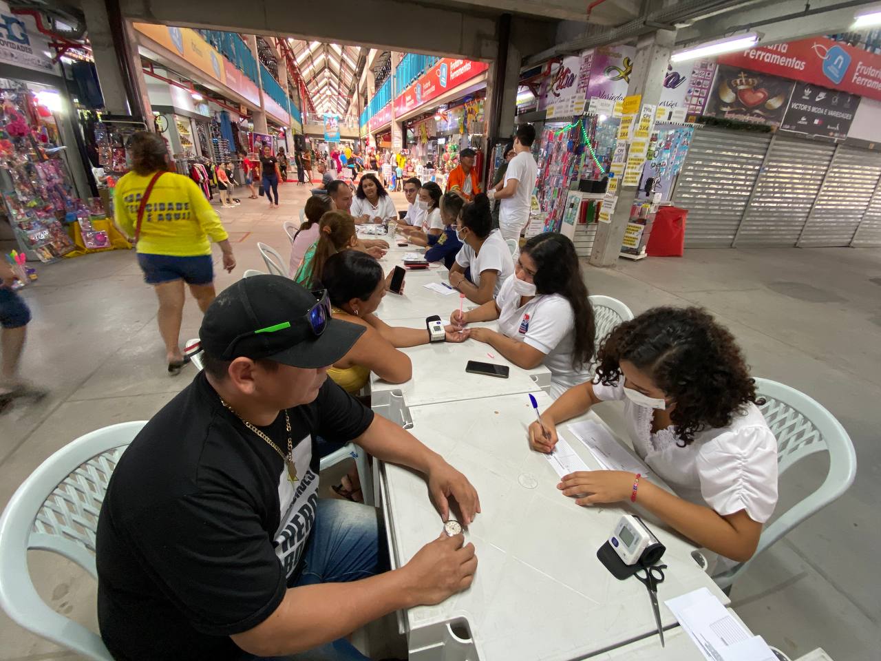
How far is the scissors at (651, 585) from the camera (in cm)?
86.6
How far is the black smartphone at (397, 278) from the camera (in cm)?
249.2
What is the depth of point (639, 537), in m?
0.882
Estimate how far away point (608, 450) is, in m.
1.268
